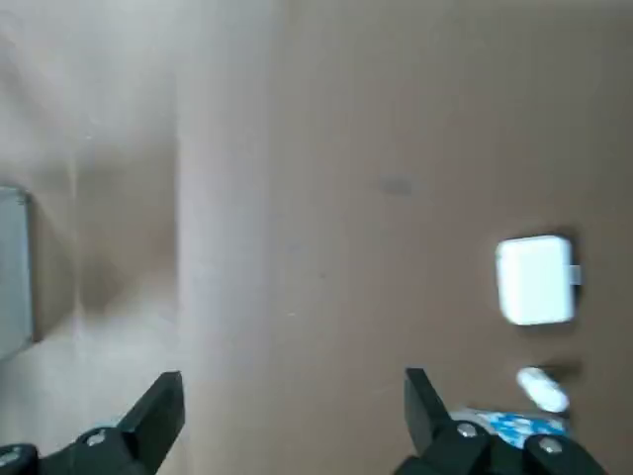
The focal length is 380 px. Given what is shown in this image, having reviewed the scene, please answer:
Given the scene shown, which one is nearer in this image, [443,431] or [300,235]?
[443,431]

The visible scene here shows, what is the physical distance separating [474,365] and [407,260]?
174 millimetres

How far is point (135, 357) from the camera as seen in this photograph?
0.583 metres

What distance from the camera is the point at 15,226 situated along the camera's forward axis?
545 millimetres

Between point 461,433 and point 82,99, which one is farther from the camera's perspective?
point 82,99

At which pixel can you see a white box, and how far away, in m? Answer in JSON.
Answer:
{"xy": [535, 279], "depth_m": 0.467}

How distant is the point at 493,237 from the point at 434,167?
119 millimetres

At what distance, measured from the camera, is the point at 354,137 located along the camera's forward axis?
0.500 m

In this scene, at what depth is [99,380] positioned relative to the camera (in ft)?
1.953

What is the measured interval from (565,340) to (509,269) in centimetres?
13.4

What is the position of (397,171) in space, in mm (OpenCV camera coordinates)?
(104, -88, 500)

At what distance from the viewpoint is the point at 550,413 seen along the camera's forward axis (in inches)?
20.53

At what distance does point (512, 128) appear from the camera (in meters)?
0.478

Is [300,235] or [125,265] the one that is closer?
[300,235]

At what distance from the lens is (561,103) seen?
1.535 feet

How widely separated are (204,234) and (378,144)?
0.269 metres

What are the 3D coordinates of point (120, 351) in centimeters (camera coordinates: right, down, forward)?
(-30.3, 17.3, 58.4)

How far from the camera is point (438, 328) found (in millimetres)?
523
